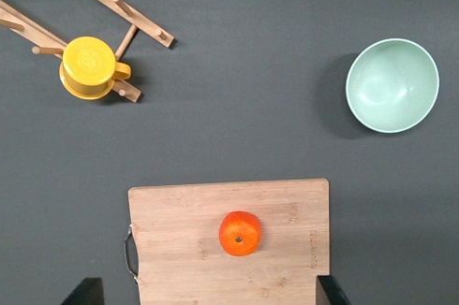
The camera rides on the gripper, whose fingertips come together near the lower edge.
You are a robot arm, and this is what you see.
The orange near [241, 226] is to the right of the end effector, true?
yep
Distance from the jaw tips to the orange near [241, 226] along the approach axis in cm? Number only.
38.5
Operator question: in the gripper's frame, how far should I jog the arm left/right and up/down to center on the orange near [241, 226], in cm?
2.0 right, 6.9 down
